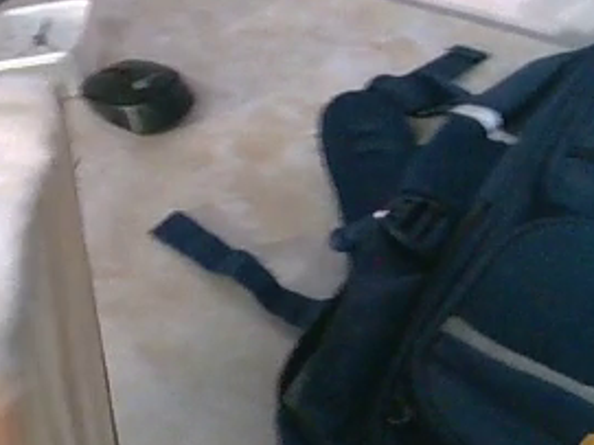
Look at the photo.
* **pixel (549, 373) / the black mouse at (139, 93) distance:** 13.7 in.
* **pixel (147, 167) / pixel (389, 279) distance:** 8.6 in.
* **pixel (31, 58) / pixel (9, 132) distance:** 22.9 in.
* **pixel (518, 421) / pixel (336, 185) distance:** 8.5 in.
